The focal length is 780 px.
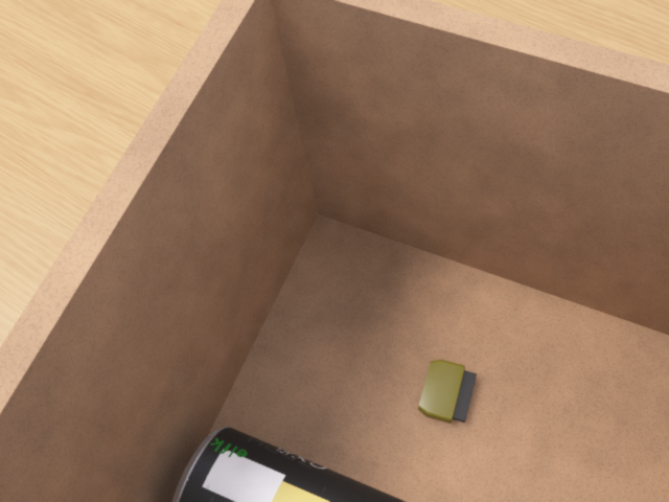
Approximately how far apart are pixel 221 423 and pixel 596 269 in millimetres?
246

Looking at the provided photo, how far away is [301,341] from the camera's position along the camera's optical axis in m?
0.504

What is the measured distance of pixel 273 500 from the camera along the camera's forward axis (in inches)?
15.64

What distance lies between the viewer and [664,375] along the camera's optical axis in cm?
47.2

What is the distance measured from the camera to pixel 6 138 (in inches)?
23.65

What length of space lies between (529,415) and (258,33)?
275 millimetres

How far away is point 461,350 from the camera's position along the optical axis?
1.611ft

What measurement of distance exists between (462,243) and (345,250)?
0.083 m

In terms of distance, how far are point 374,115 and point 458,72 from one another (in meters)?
0.069

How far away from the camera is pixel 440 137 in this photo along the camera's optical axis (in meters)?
0.399

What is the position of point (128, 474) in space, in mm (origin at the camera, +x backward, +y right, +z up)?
(-389, -102, -111)

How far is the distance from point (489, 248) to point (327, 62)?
6.60 inches

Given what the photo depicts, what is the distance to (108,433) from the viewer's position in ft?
1.160

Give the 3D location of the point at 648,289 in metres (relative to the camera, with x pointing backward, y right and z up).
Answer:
(-0.444, 0.182, -0.022)

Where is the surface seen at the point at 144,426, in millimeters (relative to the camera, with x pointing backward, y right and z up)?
(-388, -94, -87)

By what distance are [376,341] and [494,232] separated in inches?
4.11

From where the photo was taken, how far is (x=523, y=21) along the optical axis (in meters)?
0.608

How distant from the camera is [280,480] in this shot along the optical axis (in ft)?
1.327
